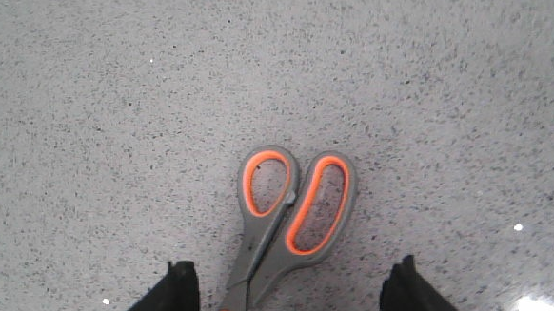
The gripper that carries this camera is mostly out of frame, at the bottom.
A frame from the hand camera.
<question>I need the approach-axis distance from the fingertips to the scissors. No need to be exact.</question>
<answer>15 centimeters</answer>
